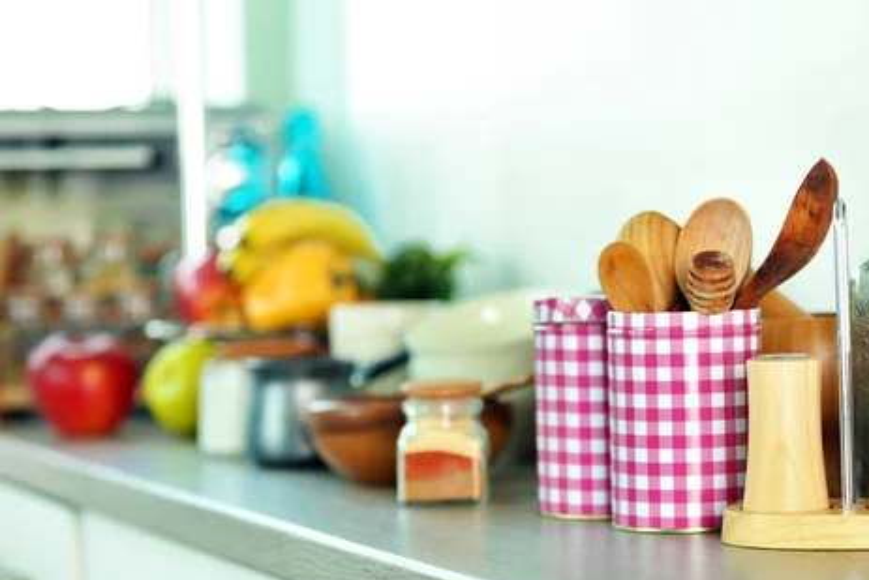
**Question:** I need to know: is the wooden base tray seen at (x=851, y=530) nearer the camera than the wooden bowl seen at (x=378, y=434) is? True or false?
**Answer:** True.

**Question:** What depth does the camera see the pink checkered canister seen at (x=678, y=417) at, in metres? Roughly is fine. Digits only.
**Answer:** 1.74

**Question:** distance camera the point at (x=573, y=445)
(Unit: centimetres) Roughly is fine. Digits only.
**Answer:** 183

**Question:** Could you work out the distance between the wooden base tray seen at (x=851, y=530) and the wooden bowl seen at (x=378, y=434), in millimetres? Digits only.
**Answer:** 516

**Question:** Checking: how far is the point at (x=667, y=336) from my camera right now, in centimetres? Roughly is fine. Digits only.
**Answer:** 174

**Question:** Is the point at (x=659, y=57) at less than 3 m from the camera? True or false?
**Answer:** True.

